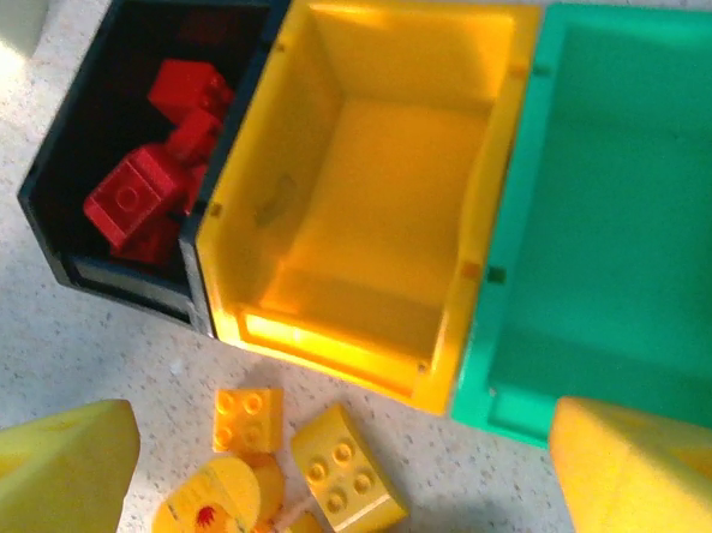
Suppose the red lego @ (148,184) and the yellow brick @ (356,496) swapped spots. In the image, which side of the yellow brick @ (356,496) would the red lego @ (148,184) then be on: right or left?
Right
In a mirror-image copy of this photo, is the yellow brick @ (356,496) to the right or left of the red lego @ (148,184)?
Left
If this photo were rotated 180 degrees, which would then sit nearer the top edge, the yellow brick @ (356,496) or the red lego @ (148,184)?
The yellow brick
